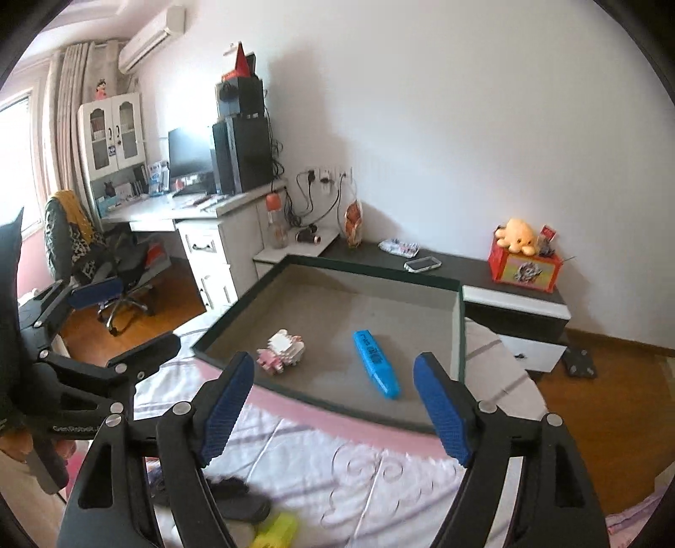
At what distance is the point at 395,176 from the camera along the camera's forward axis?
1.114 metres

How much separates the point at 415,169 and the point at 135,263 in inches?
70.91

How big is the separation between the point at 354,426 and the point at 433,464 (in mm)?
86

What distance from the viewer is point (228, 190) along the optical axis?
1.091 meters

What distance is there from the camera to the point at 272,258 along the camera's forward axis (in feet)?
3.867

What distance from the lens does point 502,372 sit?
26.1 centimetres

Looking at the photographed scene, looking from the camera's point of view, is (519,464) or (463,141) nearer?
(519,464)

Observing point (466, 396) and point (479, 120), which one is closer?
point (466, 396)

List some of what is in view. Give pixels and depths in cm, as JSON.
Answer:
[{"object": "orange plush octopus", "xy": [519, 236], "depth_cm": 84.9}, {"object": "red box", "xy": [525, 270], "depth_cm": 88.8}, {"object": "black computer tower", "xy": [243, 154], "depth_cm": 101.8}, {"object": "white desk", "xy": [169, 209], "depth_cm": 108.8}]

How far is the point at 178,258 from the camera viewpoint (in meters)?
2.136

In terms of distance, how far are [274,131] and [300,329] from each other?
1.260m

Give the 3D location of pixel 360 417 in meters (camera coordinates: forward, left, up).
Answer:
(0.194, -0.024, -0.106)

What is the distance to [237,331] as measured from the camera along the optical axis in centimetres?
31.8

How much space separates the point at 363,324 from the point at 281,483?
232 millimetres

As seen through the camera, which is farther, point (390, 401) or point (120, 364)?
point (390, 401)

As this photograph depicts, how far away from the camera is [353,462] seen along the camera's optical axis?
200 millimetres

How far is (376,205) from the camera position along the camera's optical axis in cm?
122.5

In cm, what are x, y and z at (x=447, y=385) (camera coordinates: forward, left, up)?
(8.4, -4.2, -3.6)
